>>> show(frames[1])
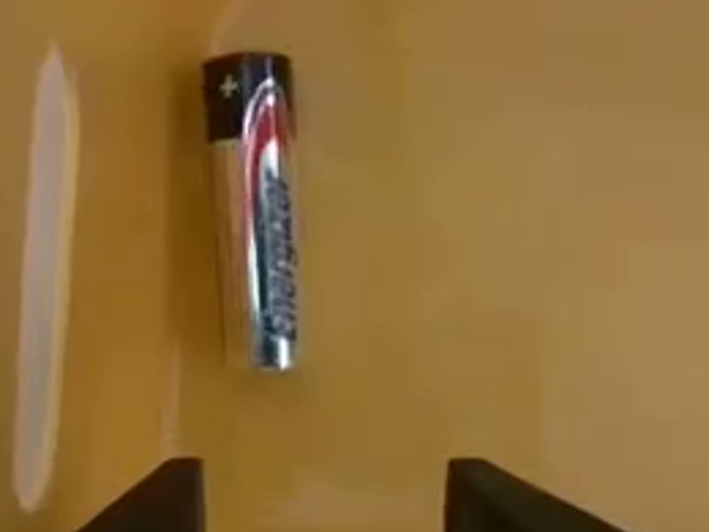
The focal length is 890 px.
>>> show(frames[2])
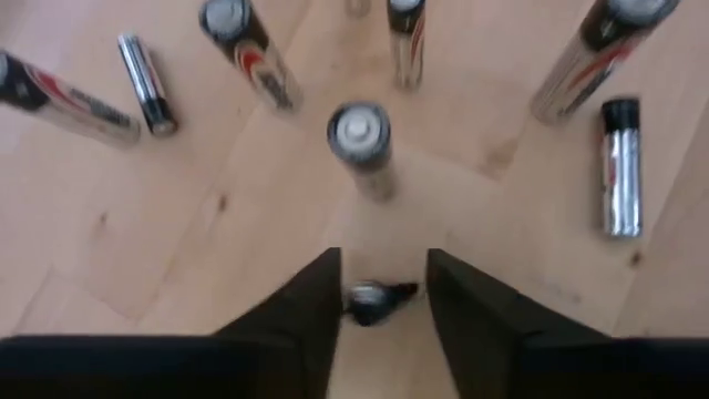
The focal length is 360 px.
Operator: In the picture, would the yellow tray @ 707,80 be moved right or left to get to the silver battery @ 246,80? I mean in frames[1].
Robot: Left
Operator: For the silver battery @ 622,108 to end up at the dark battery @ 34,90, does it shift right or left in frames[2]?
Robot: Left
